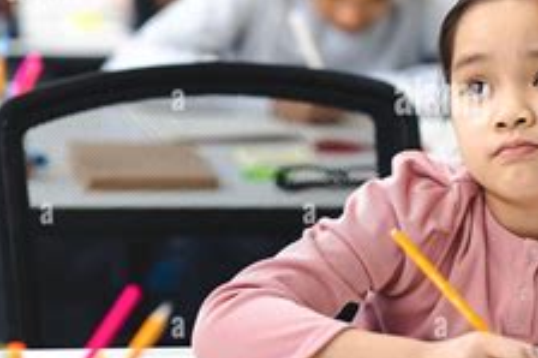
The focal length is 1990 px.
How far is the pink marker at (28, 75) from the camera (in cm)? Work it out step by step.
Edges: (35, 52), (12, 97)
Actual size across the line of sight ≈ 7.3 cm
Size in the image = √((35 - 12)² + (97 - 52)²) = 51 px
Depth = focal length · actual size / size in the image = 1990 · 7.3 / 51 = 284.8 cm
